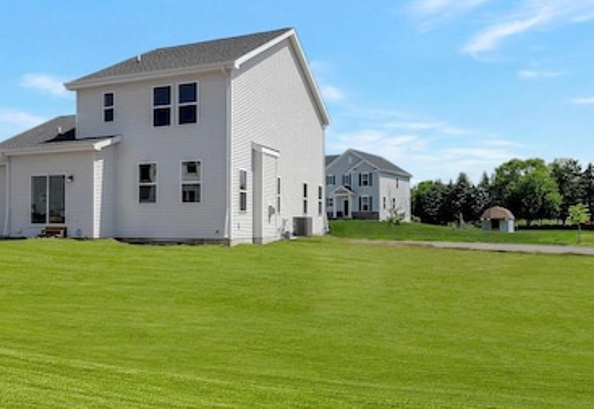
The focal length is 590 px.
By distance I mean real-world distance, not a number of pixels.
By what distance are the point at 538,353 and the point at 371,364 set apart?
2.45m

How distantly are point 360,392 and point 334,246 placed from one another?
54.3ft

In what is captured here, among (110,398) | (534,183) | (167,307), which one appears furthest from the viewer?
(534,183)

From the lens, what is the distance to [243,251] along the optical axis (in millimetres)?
19159

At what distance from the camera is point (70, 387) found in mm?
4858

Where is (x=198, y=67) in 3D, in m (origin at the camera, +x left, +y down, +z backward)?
(3.60, -4.97, -21.55)

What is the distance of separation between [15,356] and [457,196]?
77.7 meters

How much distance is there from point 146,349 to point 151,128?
16.9 metres

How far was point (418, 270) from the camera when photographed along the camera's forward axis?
15.5m

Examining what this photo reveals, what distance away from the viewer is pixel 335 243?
914 inches

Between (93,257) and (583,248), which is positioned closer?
(93,257)

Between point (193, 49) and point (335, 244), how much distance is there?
10.4 meters

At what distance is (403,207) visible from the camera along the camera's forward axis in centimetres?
7320

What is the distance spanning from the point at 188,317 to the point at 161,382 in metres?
3.93

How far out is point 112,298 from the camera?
10.6 meters

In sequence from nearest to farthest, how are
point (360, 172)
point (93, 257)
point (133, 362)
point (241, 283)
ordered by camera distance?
point (133, 362)
point (241, 283)
point (93, 257)
point (360, 172)

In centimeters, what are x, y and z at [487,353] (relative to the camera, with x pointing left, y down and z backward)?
(-240, 188, -749)

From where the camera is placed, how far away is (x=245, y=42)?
24379mm

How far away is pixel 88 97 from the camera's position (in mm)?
23960

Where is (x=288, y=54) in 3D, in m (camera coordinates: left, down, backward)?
(0.39, -6.57, -26.31)

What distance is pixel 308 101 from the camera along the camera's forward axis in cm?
2848

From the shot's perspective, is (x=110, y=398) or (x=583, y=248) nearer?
(x=110, y=398)

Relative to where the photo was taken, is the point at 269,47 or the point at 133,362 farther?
the point at 269,47
